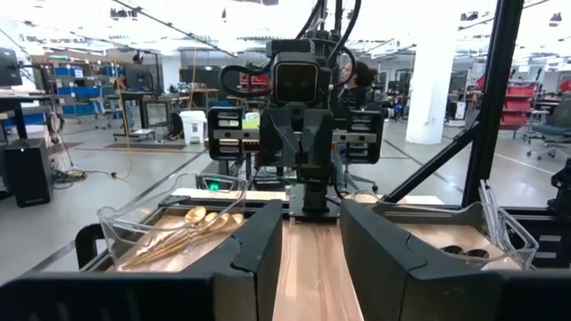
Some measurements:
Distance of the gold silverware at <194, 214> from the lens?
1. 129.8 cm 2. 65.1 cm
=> 2.
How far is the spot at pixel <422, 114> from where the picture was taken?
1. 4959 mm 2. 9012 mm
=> 1.
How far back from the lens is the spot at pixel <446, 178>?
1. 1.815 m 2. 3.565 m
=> 2.
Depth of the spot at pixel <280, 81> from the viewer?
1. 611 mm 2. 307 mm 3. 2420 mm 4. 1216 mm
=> 2.
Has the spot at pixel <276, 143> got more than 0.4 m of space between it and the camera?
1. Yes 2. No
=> 2.
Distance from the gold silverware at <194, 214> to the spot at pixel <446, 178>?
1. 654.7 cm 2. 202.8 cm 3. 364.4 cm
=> 3.
